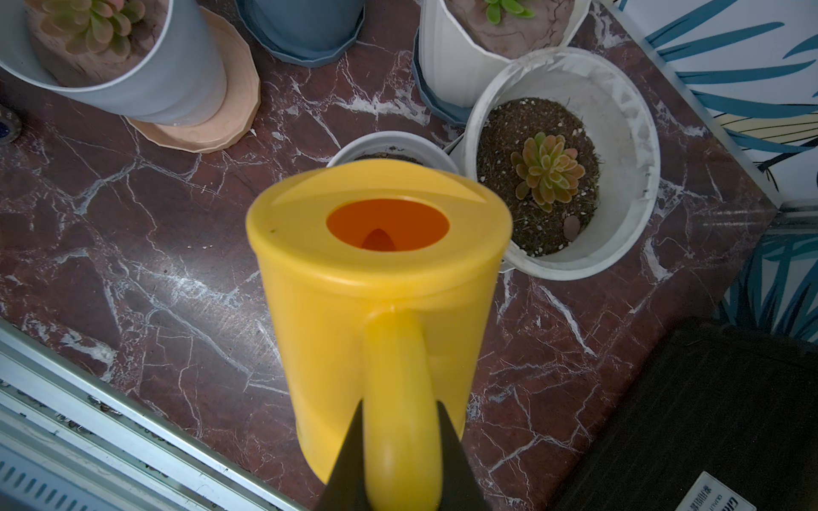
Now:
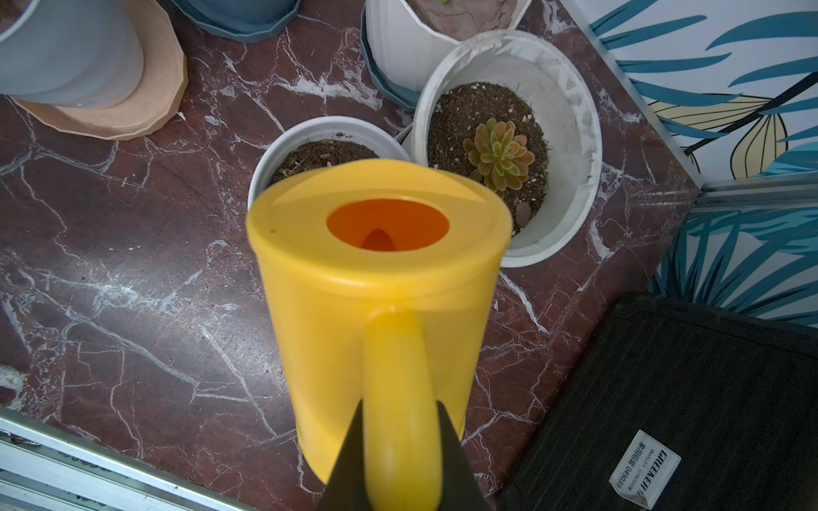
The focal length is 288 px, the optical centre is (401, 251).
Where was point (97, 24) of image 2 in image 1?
[198, 57]
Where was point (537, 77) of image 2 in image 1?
[590, 91]
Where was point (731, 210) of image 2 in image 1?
[816, 233]
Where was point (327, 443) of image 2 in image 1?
moved
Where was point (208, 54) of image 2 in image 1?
[278, 78]
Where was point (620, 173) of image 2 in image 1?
[680, 189]
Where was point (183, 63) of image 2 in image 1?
[258, 87]
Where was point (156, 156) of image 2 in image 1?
[230, 167]
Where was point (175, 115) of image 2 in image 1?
[248, 132]
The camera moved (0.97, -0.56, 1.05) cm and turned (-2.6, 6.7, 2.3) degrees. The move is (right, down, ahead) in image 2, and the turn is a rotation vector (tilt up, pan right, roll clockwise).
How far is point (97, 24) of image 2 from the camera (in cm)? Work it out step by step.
In image 1: (198, 57)
Lens distortion: small, but non-square pixels can throw off triangulation
Depth ≈ 19.2 cm
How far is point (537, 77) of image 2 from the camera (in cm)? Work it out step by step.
In image 1: (590, 91)
Lens distortion: small, but non-square pixels can throw off triangulation
Depth ≈ 24.4 cm
